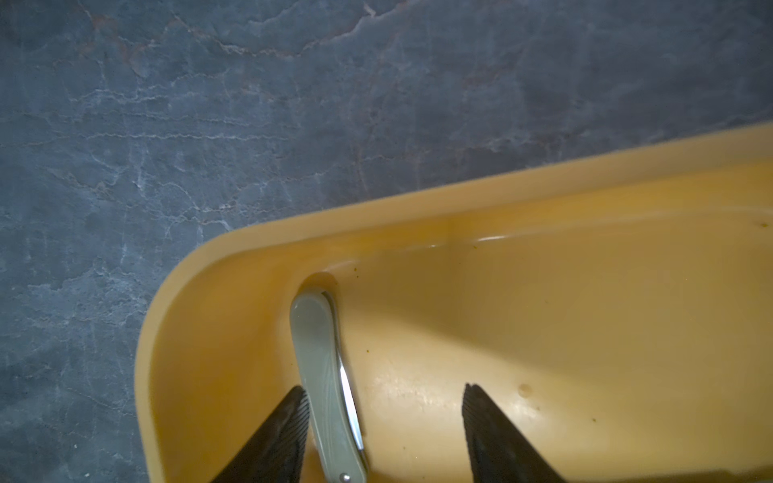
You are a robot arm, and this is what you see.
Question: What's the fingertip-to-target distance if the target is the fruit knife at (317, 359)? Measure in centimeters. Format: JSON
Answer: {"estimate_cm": 4.7}

